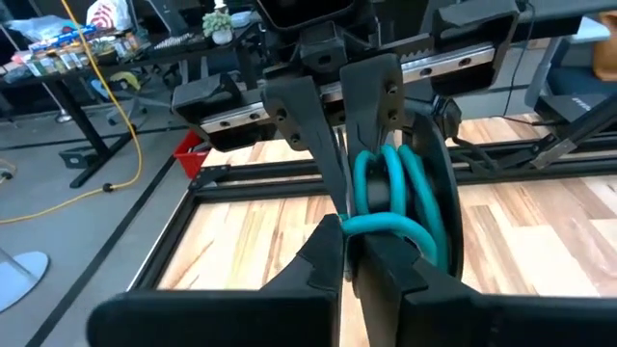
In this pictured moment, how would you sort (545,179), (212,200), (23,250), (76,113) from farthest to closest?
(76,113) → (23,250) → (212,200) → (545,179)

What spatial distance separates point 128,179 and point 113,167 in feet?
1.01

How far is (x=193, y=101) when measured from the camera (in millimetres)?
172

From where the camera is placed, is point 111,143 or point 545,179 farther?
point 111,143

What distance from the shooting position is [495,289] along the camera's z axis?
32.3 cm

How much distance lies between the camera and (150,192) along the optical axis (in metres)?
2.03

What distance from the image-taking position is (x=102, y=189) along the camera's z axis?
217.1 centimetres

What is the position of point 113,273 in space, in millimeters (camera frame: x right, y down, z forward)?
(-978, 477, 1526)

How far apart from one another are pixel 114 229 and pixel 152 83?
1943mm

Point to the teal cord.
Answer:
[387, 225]

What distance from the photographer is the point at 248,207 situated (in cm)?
49.5

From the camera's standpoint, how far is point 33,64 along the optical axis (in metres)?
1.68

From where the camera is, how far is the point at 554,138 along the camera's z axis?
1.327ft

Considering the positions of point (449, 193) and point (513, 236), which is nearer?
point (449, 193)

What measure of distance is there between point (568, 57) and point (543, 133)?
3.191 ft

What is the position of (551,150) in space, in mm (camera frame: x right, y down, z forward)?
(313, -34, 402)

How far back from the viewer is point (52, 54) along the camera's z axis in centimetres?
165.0

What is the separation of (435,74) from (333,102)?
0.192 feet
